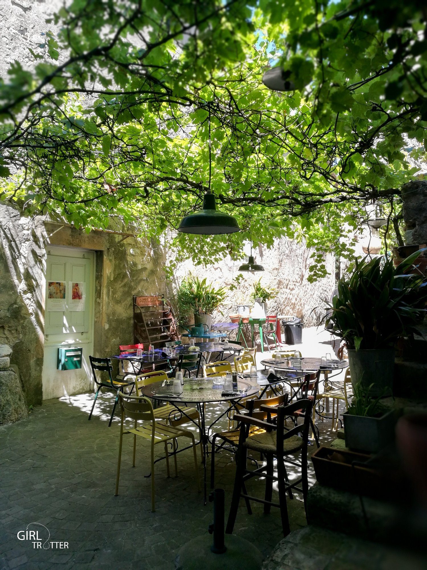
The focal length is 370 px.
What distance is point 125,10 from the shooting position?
1.06m

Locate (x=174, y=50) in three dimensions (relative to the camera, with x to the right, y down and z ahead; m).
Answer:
(-0.26, -1.54, 2.43)

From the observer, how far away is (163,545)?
2.57 meters

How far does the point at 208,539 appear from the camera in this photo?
6.90 feet

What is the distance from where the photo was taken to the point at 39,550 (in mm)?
2553

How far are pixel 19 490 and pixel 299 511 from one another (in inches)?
97.9

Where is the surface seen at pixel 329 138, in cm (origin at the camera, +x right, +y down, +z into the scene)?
(108, -137, 346)

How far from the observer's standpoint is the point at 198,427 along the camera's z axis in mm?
3629

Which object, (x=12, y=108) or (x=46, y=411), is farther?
(x=46, y=411)

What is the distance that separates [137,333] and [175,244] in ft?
6.48

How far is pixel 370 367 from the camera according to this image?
2.51 metres

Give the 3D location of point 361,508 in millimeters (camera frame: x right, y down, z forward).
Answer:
(718, 1077, 1795)

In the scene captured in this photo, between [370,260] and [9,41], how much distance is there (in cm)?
622

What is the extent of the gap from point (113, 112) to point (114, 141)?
86cm

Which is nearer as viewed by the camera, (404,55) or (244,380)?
(404,55)

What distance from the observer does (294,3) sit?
1.10 m

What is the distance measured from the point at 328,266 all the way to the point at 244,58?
49.0 ft

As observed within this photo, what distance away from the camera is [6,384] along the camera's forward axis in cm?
518

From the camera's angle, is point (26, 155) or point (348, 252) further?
point (348, 252)

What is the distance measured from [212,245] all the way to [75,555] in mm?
5237

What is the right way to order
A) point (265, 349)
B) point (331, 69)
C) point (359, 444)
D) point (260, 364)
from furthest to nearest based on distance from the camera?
point (265, 349), point (260, 364), point (359, 444), point (331, 69)

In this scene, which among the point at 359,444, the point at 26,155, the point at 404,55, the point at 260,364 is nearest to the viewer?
the point at 404,55

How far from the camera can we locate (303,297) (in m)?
14.3
